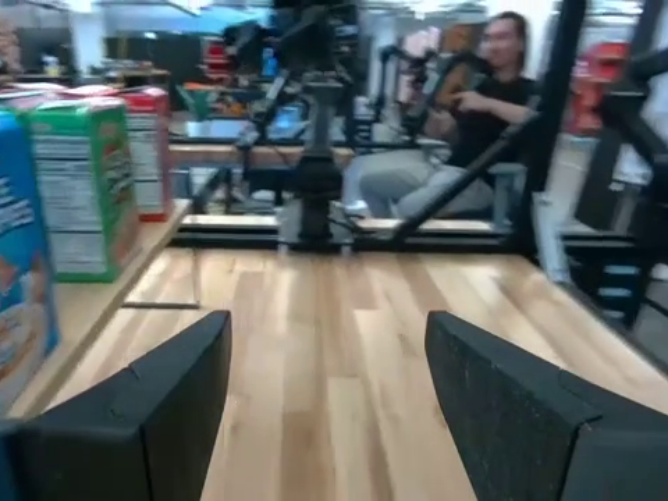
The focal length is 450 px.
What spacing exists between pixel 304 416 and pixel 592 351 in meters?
0.354

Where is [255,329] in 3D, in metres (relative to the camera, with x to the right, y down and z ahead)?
(-0.096, 0.095, 0.539)

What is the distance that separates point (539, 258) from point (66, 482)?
0.834m

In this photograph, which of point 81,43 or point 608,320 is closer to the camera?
point 608,320

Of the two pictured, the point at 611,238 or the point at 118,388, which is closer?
the point at 118,388

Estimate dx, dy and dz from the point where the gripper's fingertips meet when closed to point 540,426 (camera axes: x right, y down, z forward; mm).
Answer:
(29, 5, -43)

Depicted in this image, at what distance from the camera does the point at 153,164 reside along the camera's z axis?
16.57 inches

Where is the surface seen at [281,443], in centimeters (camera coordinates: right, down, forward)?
(-4.5, 16.3, 37.7)

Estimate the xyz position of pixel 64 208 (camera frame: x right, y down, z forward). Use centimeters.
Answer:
(-18.1, -2.9, 28.7)

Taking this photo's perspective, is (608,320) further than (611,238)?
No

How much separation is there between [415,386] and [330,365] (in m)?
0.090

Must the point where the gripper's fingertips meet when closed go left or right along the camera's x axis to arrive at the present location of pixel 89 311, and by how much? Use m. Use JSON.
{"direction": "left", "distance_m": 0.158}

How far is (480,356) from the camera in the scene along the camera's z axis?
0.082 m

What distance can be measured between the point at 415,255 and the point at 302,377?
15.48 inches

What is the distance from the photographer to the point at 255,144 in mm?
1891

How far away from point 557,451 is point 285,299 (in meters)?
0.558

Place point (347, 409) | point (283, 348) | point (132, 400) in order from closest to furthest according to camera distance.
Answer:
point (132, 400) < point (347, 409) < point (283, 348)

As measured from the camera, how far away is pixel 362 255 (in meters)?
0.779

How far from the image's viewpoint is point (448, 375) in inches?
3.75

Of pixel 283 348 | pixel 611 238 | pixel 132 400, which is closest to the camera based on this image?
pixel 132 400

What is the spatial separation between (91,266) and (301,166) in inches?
18.85

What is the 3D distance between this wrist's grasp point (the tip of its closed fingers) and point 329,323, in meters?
0.461

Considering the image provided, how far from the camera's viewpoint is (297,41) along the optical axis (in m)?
0.502

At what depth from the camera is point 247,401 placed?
42.0cm

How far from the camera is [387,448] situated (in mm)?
383

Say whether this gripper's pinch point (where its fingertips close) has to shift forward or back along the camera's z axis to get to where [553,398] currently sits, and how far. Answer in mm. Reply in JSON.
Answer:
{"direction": "back", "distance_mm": 43}

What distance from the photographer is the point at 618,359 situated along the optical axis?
20.99 inches
